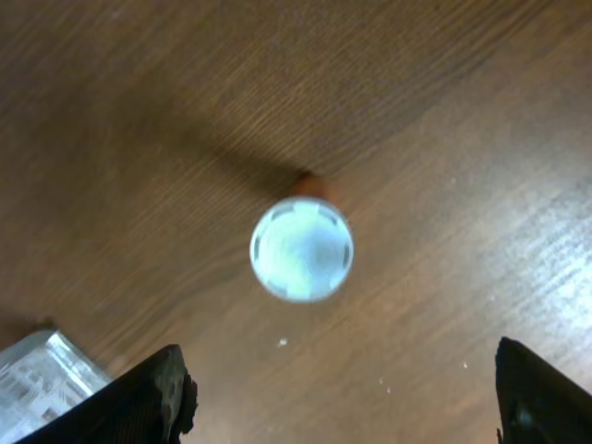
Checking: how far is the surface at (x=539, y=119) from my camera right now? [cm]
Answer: I'd estimate 24.4 cm.
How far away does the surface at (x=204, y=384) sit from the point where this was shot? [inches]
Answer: 11.8 in from the camera.
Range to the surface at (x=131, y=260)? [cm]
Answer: That's 28.4 cm.
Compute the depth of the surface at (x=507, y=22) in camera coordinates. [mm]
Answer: It's about 234 mm away.
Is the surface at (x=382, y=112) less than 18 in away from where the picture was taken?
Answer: yep
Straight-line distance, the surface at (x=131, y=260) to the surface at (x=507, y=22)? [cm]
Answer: The distance is about 28.9 cm.
